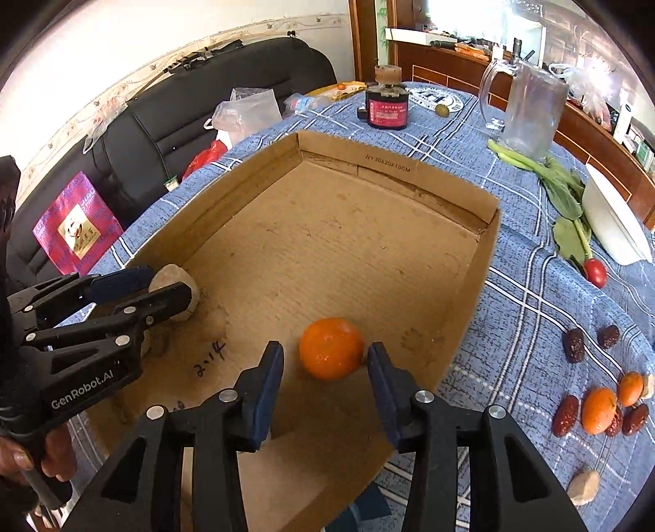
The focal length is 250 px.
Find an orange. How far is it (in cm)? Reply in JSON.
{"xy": [330, 348], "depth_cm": 11.7}
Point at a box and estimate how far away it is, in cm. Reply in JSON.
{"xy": [393, 164], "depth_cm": 18.6}
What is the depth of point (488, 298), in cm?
15.0
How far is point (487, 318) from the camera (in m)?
0.143
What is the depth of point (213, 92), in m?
0.695
